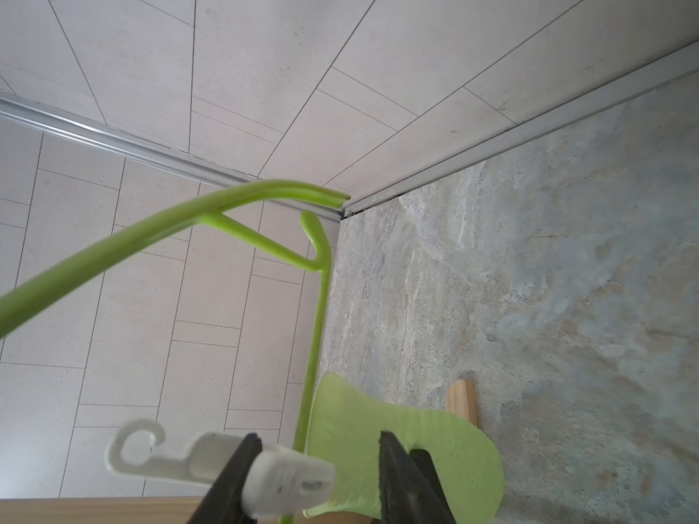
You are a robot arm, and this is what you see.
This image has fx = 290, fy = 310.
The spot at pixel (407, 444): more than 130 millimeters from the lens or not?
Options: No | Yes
Yes
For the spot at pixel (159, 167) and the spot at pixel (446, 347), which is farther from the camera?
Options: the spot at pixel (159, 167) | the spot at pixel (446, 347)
the spot at pixel (159, 167)
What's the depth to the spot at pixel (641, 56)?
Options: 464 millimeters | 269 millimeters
269 millimeters
